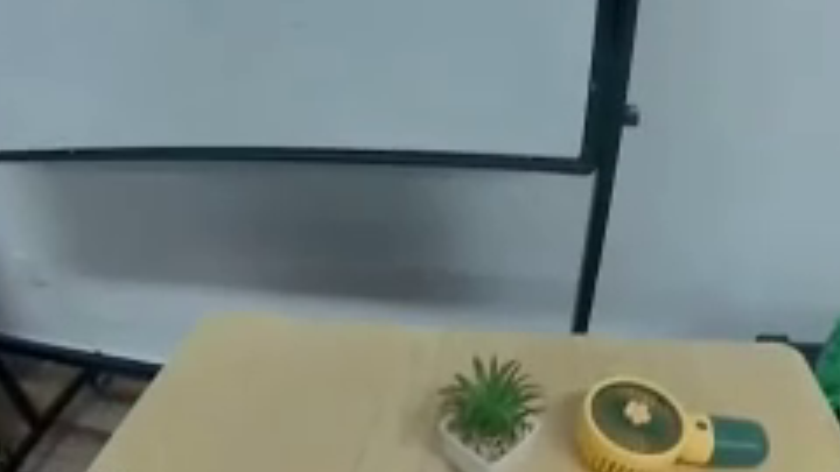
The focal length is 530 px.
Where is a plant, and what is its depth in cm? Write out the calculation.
Location: (491, 403)
Edge pixels: (456, 436), (526, 377)
Apparent size = sqrt((526 - 456)^2 + (436 - 377)^2) = 92 px
Actual size ≈ 6.2 cm
Depth = focal length * actual size / apparent size = 530 * 6.2 / 92 = 35.7 cm
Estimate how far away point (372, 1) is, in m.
0.51
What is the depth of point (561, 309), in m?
1.09
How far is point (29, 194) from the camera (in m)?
1.07
